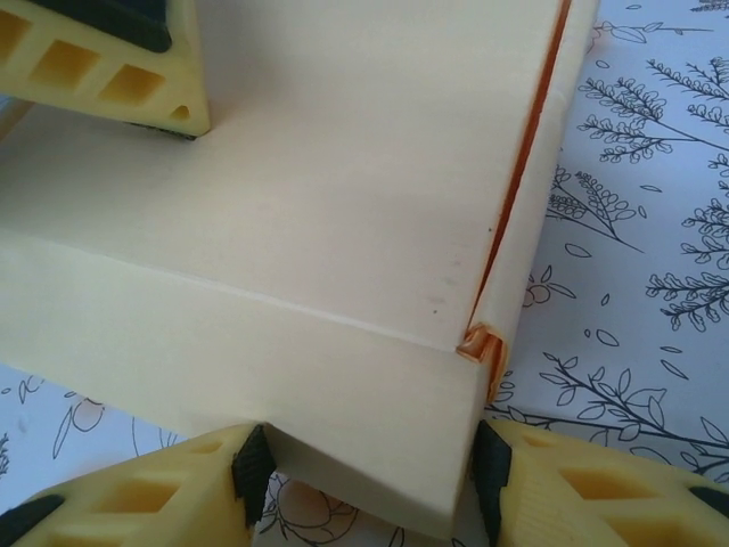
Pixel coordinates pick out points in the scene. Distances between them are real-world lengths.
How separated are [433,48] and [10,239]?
103mm

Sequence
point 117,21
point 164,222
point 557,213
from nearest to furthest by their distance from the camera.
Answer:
point 117,21 → point 164,222 → point 557,213

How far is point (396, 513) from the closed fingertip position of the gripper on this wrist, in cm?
1.4

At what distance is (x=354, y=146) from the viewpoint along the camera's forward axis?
9.0cm

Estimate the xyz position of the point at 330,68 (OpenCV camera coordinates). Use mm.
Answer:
(-9, -48, 104)

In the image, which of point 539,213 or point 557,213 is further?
point 557,213

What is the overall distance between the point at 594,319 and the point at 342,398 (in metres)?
0.063

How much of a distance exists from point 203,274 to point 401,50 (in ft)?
0.224

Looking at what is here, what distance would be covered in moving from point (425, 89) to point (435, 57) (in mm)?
11

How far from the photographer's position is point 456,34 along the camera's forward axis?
4.07 inches

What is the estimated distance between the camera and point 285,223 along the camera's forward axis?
0.273 ft

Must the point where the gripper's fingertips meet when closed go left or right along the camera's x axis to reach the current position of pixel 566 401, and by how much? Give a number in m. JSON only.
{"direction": "right", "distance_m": 0.042}

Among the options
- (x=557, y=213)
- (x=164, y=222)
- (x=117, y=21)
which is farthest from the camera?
(x=557, y=213)

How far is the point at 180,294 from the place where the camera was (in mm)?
83

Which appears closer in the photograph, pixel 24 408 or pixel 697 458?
pixel 697 458

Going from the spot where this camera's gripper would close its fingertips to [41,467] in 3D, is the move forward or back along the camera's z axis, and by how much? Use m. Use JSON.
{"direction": "forward", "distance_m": 0.024}

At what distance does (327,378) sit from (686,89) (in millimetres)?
133

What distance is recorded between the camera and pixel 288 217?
84 millimetres

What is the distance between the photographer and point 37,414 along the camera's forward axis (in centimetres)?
12.6

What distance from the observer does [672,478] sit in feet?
0.213

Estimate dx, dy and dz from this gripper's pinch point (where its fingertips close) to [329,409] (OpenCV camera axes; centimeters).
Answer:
(-0.8, -1.0, -1.1)

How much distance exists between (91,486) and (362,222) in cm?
5.9

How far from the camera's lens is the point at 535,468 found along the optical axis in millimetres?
68

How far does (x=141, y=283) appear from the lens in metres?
0.086

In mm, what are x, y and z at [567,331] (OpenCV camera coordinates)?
(47, 13, 103)

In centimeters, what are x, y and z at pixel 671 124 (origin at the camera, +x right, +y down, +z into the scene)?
(8.6, -4.2, 12.4)

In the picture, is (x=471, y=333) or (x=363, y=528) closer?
(x=471, y=333)
